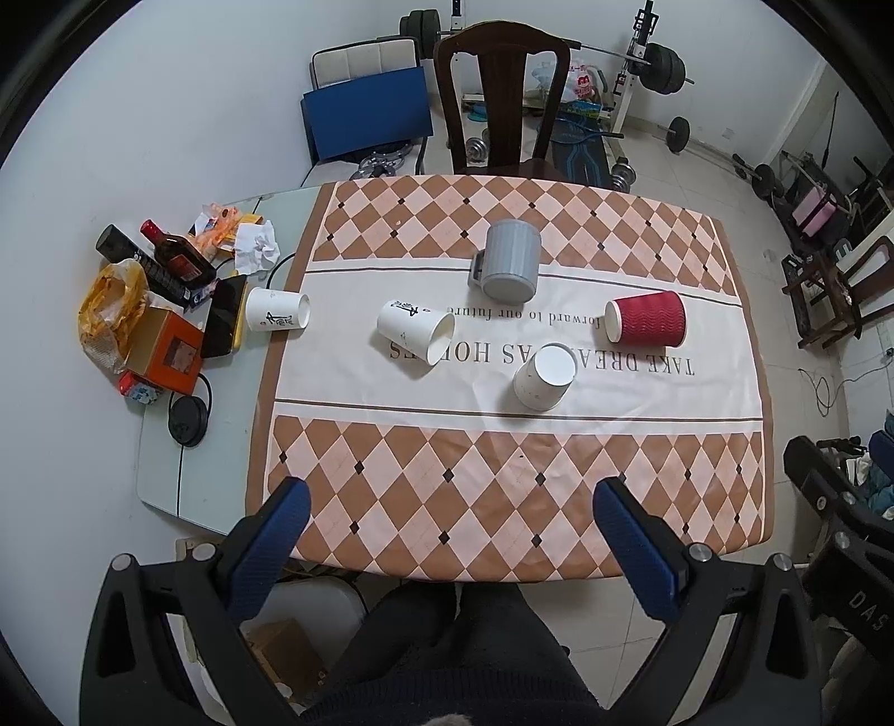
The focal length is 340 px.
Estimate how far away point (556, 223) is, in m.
0.545
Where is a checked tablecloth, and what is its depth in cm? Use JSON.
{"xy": [447, 474], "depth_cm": 43.3}
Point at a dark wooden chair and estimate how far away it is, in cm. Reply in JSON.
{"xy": [503, 106], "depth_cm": 81.6}
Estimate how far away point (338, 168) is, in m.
1.038
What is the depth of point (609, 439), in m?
0.435
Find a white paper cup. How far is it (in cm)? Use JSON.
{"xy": [545, 377], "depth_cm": 37.6}
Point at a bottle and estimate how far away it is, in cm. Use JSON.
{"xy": [176, 254], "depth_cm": 44.4}
